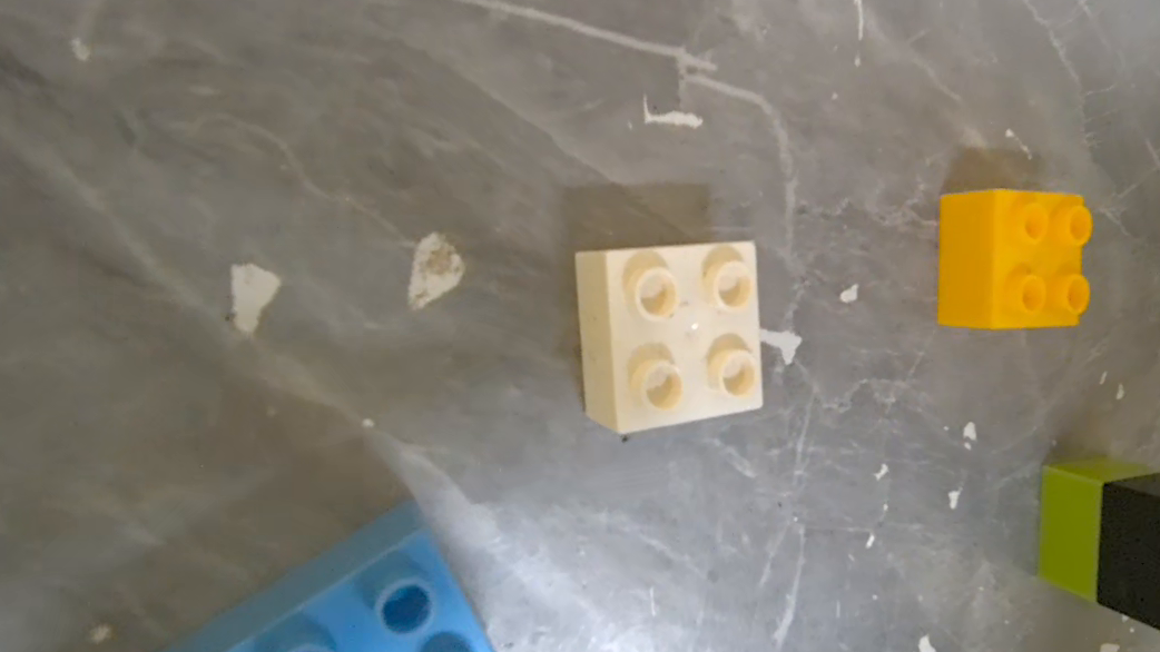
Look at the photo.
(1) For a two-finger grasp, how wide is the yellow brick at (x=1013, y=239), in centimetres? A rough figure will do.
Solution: 4 cm
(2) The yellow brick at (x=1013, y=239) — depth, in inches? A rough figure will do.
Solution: 7 in
